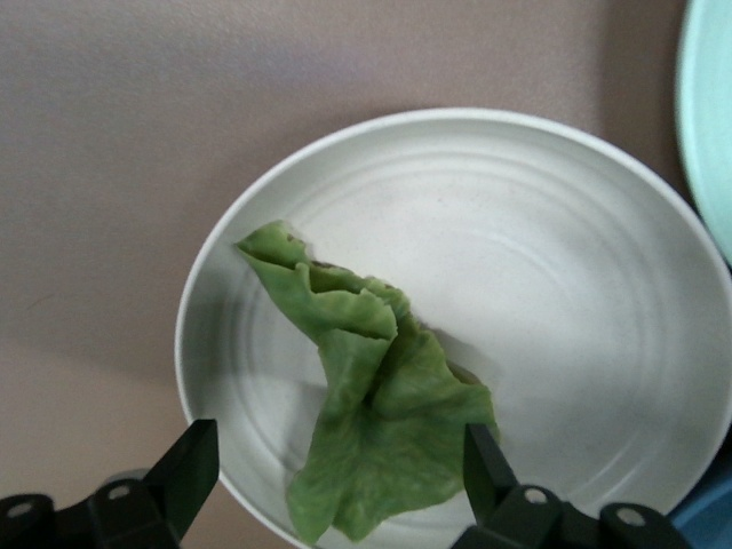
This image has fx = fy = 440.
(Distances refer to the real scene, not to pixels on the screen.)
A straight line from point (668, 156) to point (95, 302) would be 22.7 cm long.
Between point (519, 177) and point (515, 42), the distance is 4.3 cm.
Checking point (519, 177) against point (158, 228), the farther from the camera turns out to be point (158, 228).
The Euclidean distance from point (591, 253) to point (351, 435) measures 10.8 cm.
